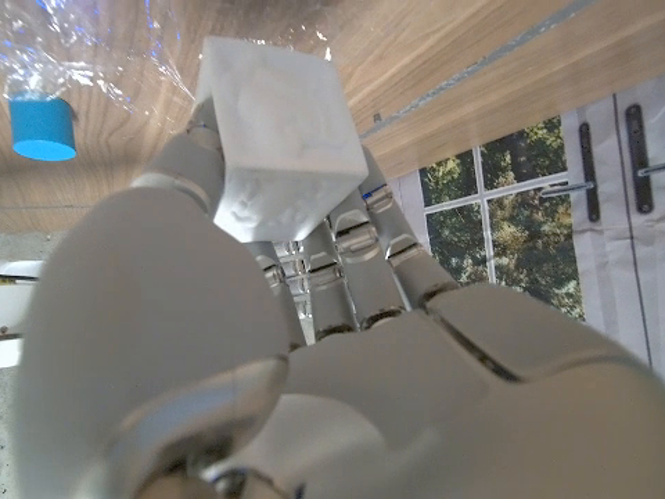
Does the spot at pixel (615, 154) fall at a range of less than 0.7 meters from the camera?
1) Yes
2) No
1) Yes
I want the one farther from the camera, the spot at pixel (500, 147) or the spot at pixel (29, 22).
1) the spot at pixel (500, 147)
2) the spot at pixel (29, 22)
1) the spot at pixel (500, 147)
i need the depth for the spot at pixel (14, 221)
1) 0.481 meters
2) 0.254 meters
1) 0.481 meters
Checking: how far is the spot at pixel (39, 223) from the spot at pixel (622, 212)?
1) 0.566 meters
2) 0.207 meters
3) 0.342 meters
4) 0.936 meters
4) 0.936 meters
